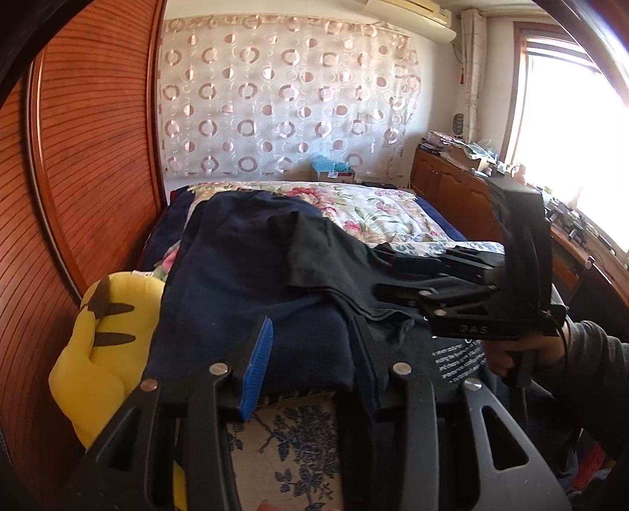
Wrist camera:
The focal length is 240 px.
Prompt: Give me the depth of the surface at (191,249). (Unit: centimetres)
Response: 26 cm

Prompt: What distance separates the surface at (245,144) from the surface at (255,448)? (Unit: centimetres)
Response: 202 cm

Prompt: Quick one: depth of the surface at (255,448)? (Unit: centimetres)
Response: 16 cm

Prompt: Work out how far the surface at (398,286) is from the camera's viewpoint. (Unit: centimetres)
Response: 20 cm

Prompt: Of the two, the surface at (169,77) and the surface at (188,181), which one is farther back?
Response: the surface at (188,181)

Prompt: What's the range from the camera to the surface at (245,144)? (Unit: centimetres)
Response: 177 cm

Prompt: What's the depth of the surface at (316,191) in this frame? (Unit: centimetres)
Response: 130 cm

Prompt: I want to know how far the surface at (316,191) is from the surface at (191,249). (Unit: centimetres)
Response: 112 cm

